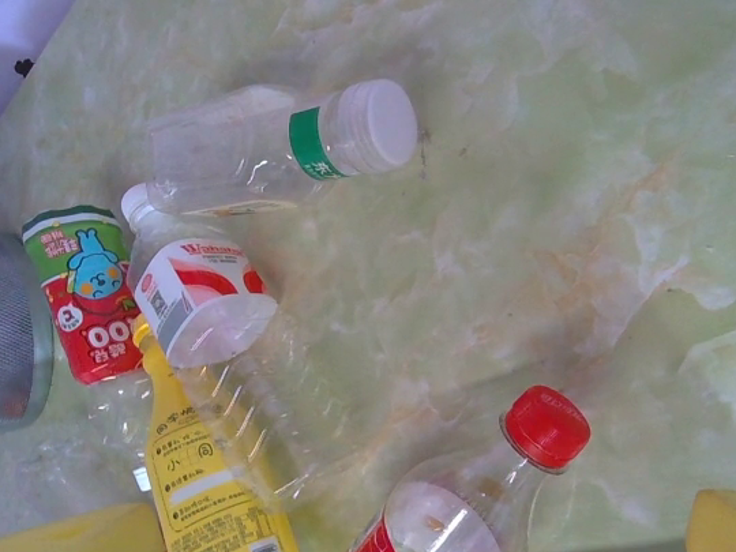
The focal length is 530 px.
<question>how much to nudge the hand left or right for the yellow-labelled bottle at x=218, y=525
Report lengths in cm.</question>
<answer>left: 10.5 cm</answer>
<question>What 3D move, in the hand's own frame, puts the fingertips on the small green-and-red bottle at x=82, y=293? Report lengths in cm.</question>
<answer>left: 23.1 cm, then down: 6.8 cm, then forward: 26.8 cm</answer>
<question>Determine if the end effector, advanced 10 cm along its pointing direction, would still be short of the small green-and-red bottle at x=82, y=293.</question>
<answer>yes</answer>
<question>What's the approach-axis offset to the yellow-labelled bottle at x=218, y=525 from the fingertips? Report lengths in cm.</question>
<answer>approximately 13.8 cm</answer>
